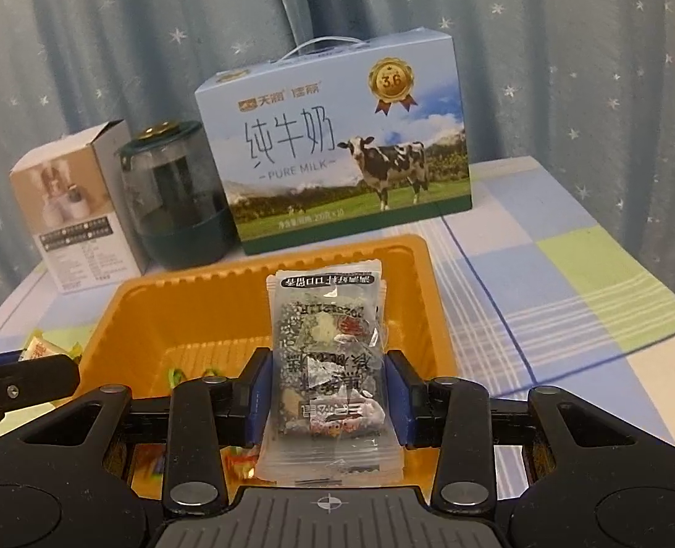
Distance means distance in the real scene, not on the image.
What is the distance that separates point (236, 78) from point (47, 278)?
16.86 inches

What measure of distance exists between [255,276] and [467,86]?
462 millimetres

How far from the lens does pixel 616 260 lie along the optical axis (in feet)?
1.258

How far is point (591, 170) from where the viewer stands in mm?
700

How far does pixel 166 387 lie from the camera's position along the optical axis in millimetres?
367

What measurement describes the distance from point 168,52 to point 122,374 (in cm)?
54.8

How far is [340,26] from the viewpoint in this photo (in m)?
0.596

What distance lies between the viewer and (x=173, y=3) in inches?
23.96

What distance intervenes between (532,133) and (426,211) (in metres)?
0.296

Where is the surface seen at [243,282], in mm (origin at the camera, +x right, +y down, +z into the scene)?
(-77, 7, 376)

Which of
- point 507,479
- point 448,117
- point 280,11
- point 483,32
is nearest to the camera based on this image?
point 507,479

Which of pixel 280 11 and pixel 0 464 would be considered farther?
pixel 280 11

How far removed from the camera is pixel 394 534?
0.169ft

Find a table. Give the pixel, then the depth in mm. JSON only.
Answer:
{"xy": [577, 291], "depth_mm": 365}

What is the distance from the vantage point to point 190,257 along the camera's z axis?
0.520m

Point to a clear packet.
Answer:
(328, 371)

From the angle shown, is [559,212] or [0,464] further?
[559,212]

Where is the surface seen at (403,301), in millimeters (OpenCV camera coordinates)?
(52, 22, 362)

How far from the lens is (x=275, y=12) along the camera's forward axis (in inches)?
20.67
